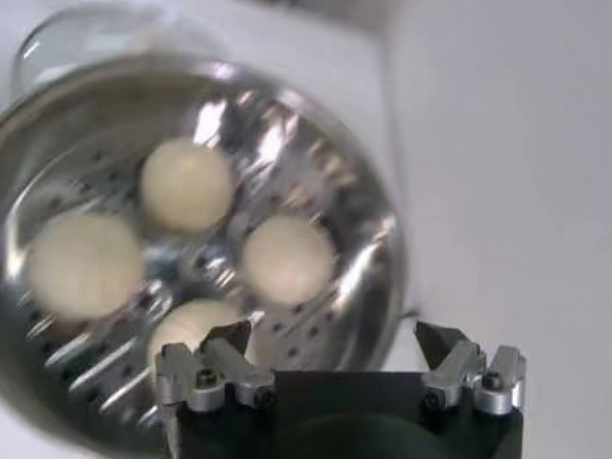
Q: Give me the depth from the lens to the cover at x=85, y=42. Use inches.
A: 22.7 inches
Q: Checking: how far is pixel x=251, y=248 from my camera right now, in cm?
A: 35.6 centimeters
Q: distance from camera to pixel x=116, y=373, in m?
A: 0.301 meters
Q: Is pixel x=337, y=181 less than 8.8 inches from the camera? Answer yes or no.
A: No
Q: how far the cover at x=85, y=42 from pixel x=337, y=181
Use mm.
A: 424 millimeters
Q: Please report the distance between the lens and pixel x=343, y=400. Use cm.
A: 15.0 centimeters
